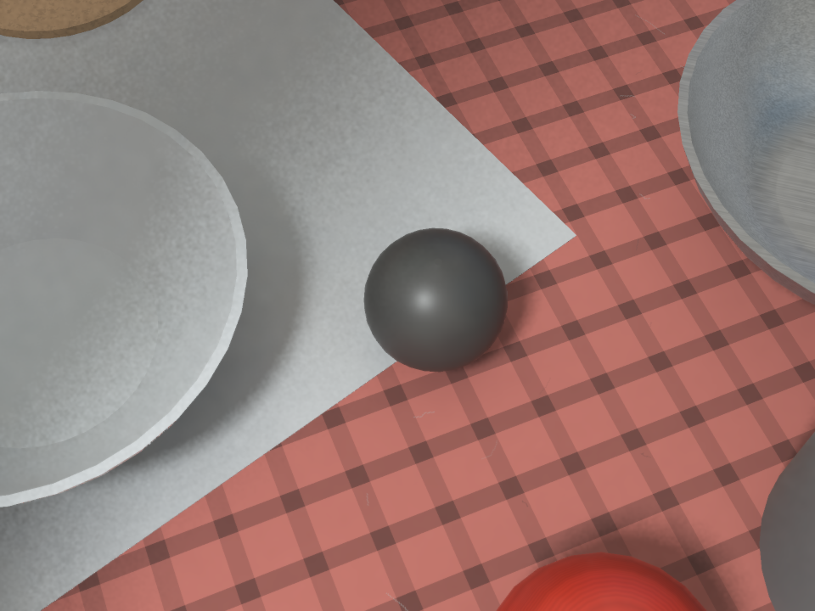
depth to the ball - 12 inches
